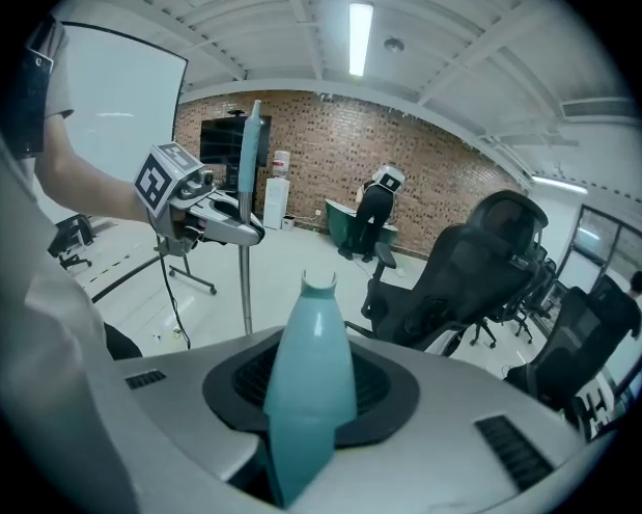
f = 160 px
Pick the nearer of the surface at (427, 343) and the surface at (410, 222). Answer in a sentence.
Between the surface at (427, 343) and the surface at (410, 222), the one closer to the camera is the surface at (427, 343).
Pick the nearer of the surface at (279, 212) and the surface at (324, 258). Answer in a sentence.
Between the surface at (279, 212) and the surface at (324, 258), the one closer to the camera is the surface at (324, 258).
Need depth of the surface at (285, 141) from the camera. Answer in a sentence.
In camera coordinates, the surface at (285, 141) has a depth of 2.22 m.
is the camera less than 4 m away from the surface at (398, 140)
Yep.
